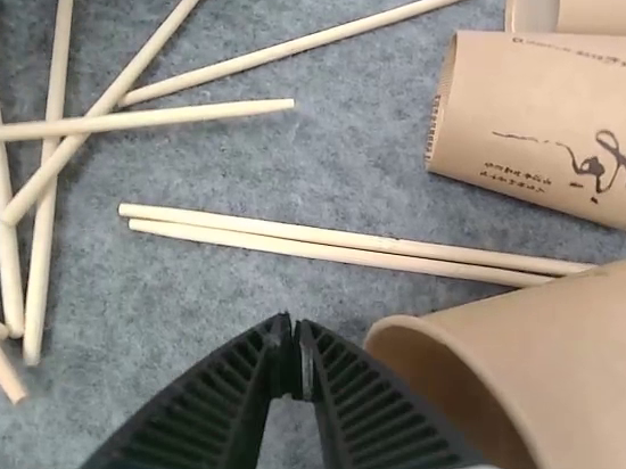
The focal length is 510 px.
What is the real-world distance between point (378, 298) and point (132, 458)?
0.114m

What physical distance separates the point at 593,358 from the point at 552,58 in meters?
0.099

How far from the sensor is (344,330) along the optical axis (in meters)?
0.179

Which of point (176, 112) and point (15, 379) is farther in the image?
point (176, 112)

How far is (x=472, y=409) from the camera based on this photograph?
0.160 metres

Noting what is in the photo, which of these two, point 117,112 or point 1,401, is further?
point 117,112

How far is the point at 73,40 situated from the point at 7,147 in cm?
5.9

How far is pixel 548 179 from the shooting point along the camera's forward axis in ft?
0.566

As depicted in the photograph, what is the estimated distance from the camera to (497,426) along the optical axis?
15.9 cm

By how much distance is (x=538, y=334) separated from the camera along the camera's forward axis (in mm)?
119

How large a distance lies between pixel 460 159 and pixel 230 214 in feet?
0.281

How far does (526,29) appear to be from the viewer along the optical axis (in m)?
0.231

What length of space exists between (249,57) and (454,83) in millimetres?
95

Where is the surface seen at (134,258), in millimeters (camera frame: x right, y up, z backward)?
(-62, -8, -180)

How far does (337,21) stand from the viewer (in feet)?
0.800

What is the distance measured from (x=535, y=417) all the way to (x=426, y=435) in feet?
0.091

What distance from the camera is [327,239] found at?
0.191m

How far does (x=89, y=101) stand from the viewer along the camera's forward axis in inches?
8.18

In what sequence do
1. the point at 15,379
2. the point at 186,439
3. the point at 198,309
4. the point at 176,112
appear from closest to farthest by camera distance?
the point at 186,439 < the point at 15,379 < the point at 198,309 < the point at 176,112

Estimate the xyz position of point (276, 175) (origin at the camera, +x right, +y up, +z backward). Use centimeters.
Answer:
(-1.4, 2.3, -20.1)

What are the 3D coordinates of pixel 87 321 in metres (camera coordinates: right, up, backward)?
(-0.073, -0.028, -0.170)

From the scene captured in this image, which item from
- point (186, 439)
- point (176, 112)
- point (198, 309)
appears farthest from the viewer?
point (176, 112)

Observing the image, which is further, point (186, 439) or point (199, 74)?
point (199, 74)
